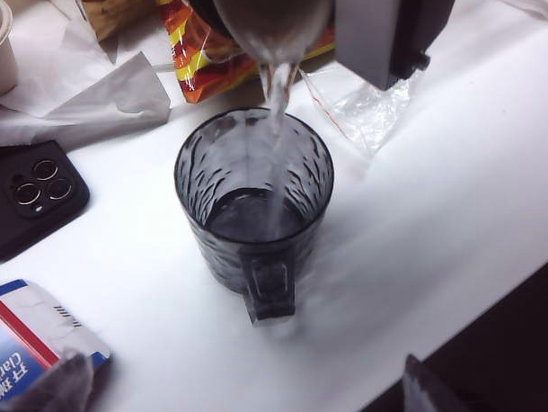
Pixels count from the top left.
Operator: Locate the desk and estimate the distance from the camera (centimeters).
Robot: <454, 179>, 30.8 centimeters
